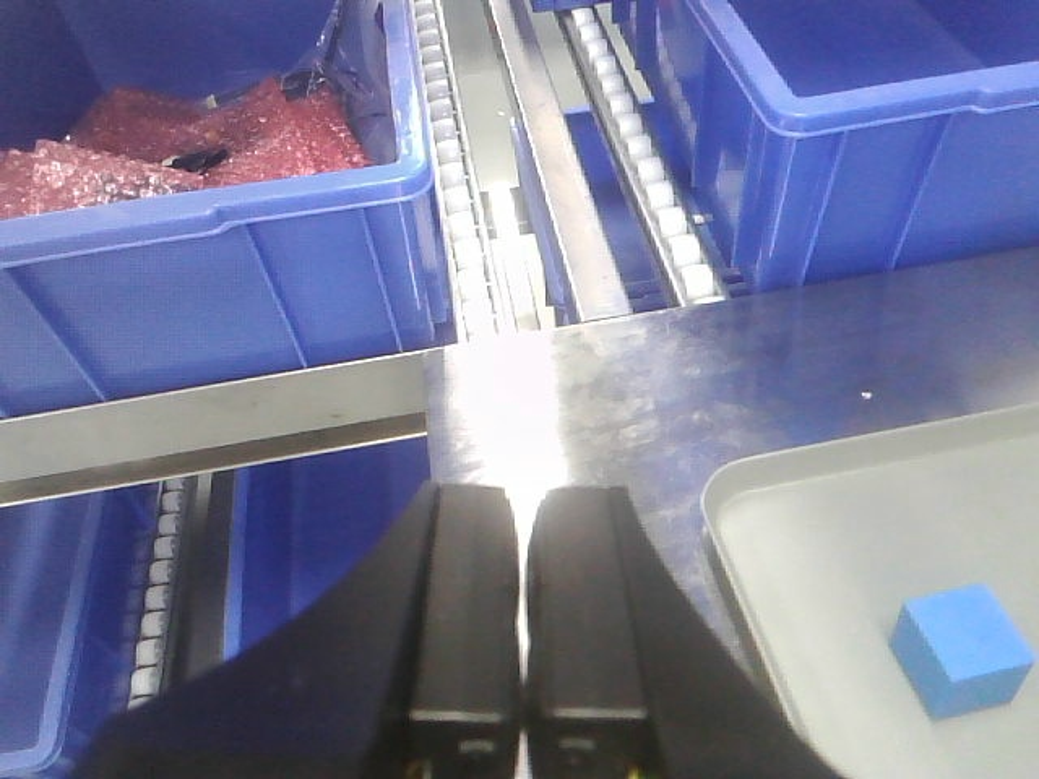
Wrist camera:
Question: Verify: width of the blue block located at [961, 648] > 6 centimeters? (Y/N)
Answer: N

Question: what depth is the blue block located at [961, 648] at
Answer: 30.5 centimeters

